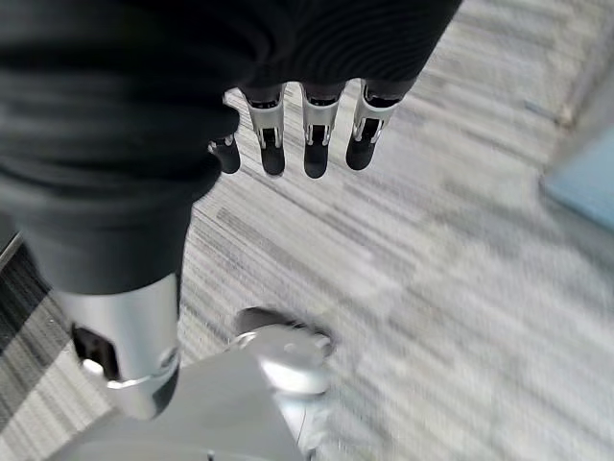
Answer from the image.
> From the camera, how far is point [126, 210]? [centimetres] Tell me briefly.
5.6 centimeters from the camera.
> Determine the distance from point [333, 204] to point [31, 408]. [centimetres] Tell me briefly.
Roughly 85.8 centimeters in a straight line.
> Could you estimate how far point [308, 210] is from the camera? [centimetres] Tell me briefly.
66.7 centimeters, roughly.
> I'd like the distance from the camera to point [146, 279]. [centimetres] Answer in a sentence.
It's roughly 6.6 centimeters from the lens.
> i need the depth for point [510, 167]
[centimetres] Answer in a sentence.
The depth is 58.9 centimeters.
